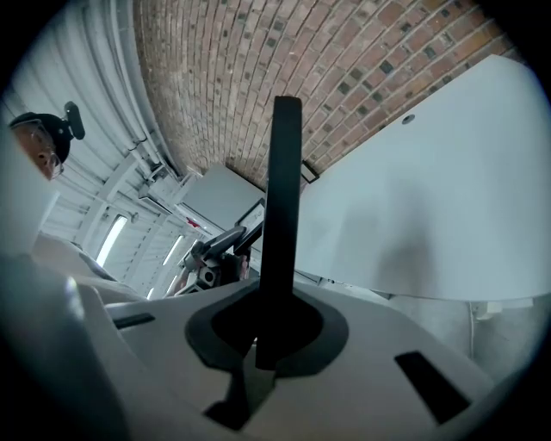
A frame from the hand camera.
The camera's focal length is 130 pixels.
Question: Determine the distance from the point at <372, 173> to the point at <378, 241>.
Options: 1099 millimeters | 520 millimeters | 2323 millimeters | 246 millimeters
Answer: 246 millimeters

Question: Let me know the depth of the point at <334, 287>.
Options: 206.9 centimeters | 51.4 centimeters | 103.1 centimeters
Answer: 103.1 centimeters

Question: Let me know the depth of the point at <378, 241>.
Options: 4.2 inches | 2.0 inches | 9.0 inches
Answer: 9.0 inches

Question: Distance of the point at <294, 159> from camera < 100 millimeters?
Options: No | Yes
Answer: Yes

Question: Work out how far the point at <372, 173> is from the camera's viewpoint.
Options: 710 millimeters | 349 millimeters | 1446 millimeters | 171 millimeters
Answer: 349 millimeters

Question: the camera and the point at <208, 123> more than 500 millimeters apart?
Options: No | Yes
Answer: Yes

